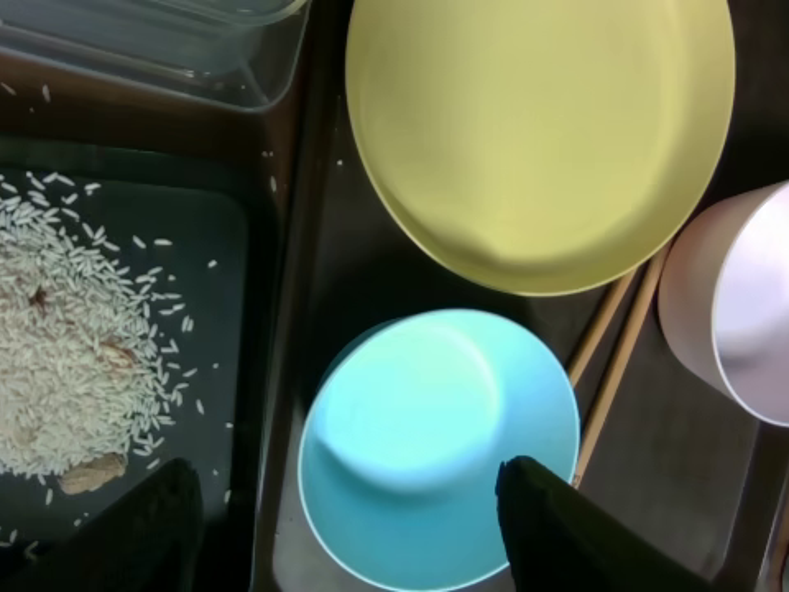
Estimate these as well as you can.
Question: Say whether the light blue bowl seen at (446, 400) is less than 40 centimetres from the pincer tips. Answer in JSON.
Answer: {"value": true}

